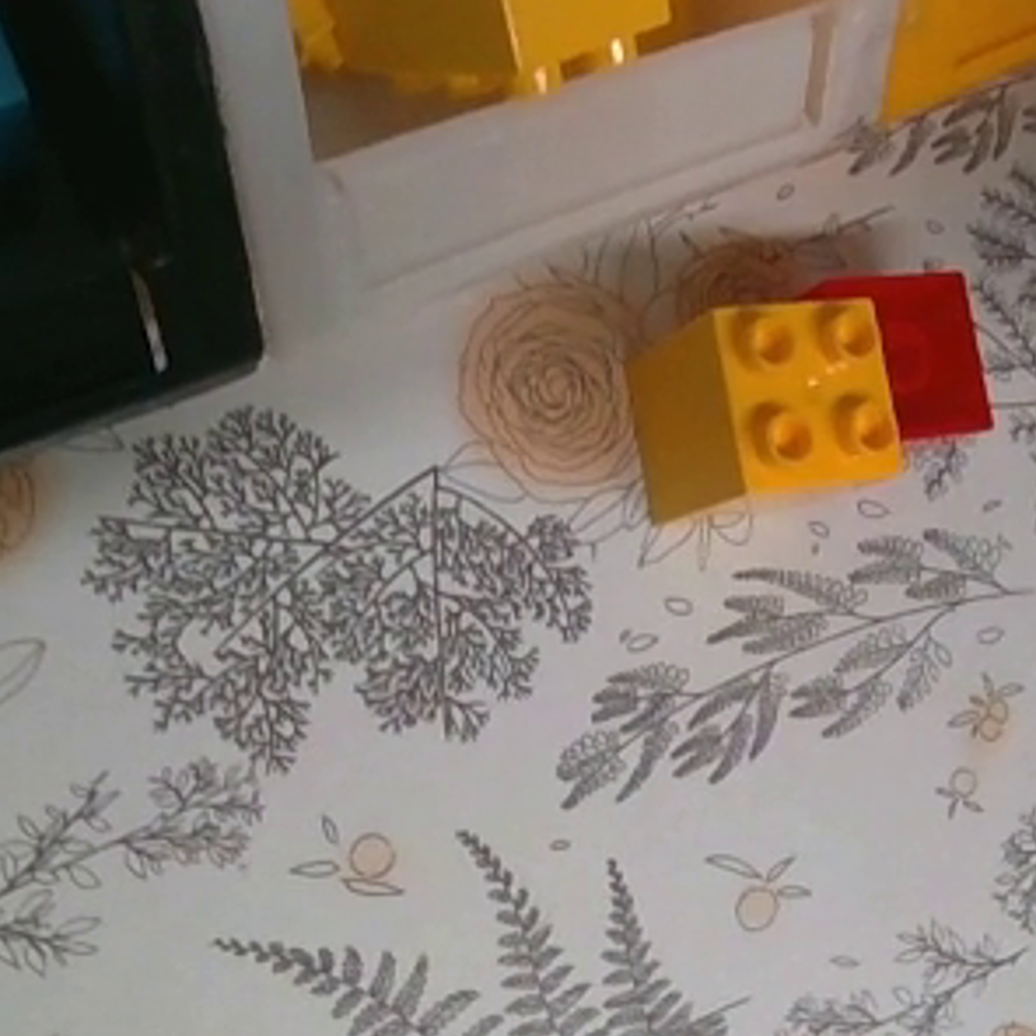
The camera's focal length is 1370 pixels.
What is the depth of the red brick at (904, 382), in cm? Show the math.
Physical size ≈ 3.2 cm
Edge pixels: (884, 278), (917, 443)
Size in pixels = √((917 - 884)² + (443 - 278)²) = 168 px
Distance = focal length · physical size / size in pixels = 1370 · 3.2 / 168 = 26.1 cm
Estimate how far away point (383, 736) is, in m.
0.234
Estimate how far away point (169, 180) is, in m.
0.177
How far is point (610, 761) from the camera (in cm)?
24.8
